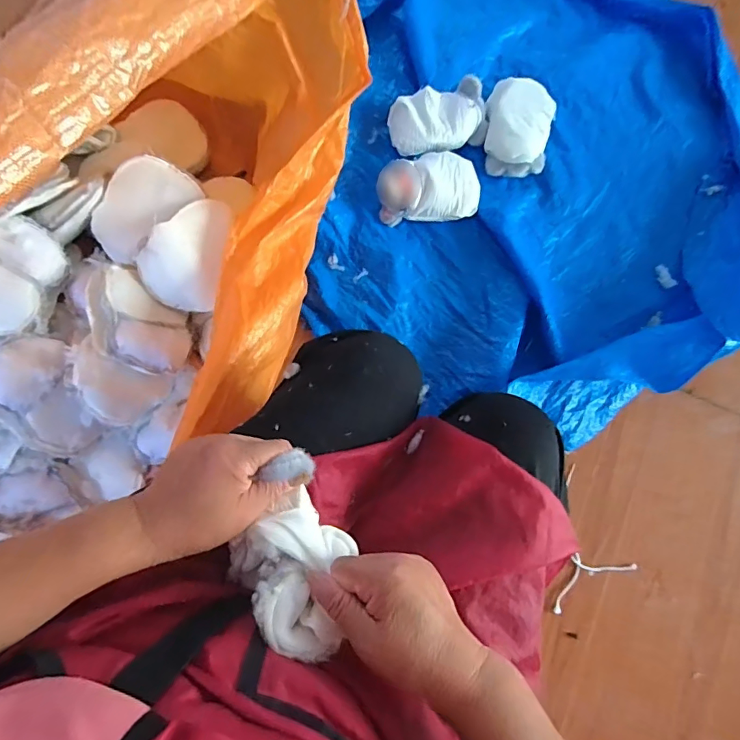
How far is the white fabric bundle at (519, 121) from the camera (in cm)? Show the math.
Opposite edges: (519, 77), (519, 177)
Physical size: about 19.2 cm
Size in the image = 177 - 77 = 100 px
Focal length: about 480 px
Distance = focal length * physical size / size in the image = 480 * 19.2 / 100 = 92.2 cm
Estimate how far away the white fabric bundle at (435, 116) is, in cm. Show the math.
Opposite edges: (388, 131), (484, 106)
Physical size: about 18.9 cm
Size in the image = sqrt((484 - 388)^2 + (131 - 106)^2) = 99 px
Distance = focal length * physical size / size in the image = 480 * 18.9 / 99 = 91.6 cm
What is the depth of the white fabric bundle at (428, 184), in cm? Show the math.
Opposite edges: (376, 187), (480, 187)
Physical size: about 19.4 cm
Size in the image = 480 - 376 = 104 px
Distance = focal length * physical size / size in the image = 480 * 19.4 / 104 = 89.5 cm
